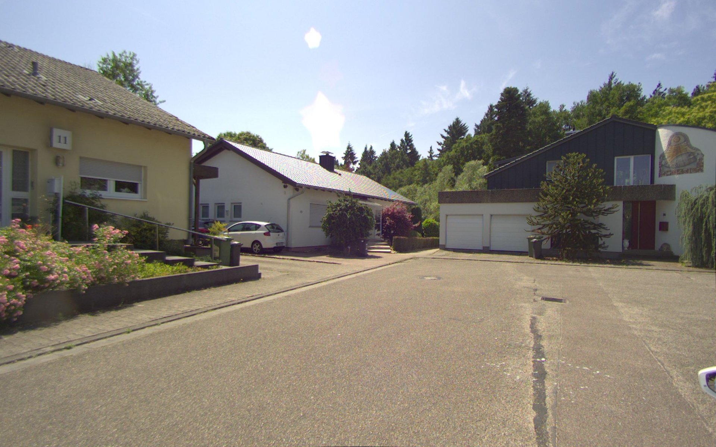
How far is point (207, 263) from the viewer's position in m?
8.98

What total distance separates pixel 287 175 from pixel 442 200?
32.8 ft

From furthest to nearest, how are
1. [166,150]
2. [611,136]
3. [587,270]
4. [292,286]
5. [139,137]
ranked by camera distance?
[611,136] → [587,270] → [166,150] → [139,137] → [292,286]

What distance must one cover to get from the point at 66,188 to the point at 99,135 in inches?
64.4

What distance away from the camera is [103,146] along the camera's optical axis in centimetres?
975

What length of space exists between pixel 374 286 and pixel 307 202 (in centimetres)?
1344

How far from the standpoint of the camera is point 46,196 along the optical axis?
8688 millimetres

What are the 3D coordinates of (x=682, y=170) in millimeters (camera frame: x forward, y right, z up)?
(17749, 15538, 2579)

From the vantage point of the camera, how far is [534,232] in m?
19.0

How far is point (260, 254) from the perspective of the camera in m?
16.9

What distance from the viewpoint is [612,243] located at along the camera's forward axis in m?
19.0

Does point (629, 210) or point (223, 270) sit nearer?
point (223, 270)

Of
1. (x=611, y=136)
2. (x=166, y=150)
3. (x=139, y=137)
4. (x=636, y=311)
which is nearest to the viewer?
(x=636, y=311)

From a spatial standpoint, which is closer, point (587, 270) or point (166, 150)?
point (166, 150)

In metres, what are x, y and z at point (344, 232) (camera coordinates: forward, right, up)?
(18.75, -0.86, -0.30)

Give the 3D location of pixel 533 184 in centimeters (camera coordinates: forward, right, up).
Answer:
(2072, 972, 226)

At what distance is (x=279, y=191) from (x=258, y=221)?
2.70 meters

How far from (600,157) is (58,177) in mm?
23876

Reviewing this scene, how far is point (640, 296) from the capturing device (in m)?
8.32

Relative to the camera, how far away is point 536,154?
22.3 m

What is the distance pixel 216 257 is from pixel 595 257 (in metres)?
16.9

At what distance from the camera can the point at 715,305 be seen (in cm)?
737

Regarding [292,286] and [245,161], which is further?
[245,161]
